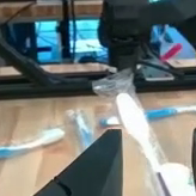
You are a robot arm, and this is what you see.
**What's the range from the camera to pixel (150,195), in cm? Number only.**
41

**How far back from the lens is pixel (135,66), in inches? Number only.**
27

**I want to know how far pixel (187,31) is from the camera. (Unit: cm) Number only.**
41

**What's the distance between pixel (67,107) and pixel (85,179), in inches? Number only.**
22

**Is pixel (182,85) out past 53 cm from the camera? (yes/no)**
yes

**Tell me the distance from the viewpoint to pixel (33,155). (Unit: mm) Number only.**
495

